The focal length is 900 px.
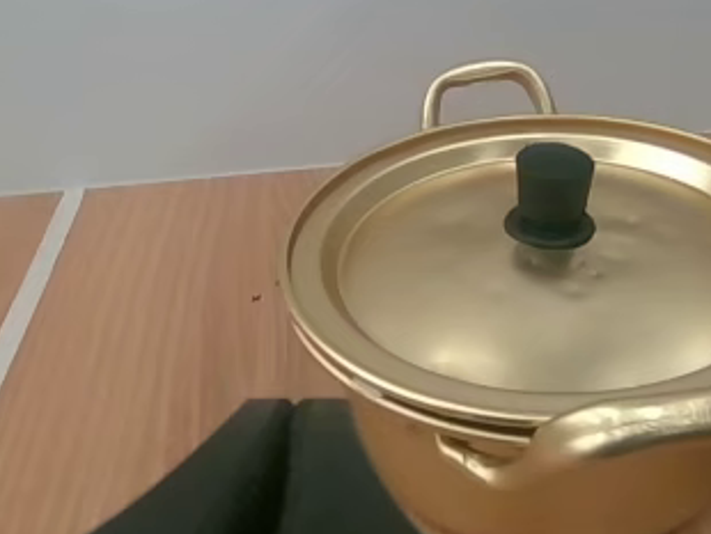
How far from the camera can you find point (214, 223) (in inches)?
17.54

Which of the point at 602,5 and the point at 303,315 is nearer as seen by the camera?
the point at 303,315

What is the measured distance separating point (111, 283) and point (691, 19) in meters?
0.313

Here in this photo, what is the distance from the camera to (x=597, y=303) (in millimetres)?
243

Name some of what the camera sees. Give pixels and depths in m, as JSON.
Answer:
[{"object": "black knob", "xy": [551, 195], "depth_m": 0.256}]

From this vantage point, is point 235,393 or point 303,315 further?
point 235,393

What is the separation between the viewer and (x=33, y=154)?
1.557 ft

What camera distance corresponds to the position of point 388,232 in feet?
0.957

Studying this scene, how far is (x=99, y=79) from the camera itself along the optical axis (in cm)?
45.1

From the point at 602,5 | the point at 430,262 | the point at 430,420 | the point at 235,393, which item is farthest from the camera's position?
the point at 602,5

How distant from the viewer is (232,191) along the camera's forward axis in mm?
472

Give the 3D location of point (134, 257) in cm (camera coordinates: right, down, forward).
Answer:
(-10.4, -0.5, 42.4)

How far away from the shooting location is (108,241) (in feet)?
1.438

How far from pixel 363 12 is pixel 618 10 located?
12.8 centimetres

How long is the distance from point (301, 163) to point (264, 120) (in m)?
0.032

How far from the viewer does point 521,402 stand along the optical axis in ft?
0.707

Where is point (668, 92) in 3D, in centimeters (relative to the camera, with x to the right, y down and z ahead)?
(16.7, -9.3, 46.4)

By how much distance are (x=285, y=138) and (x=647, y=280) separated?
10.43 inches
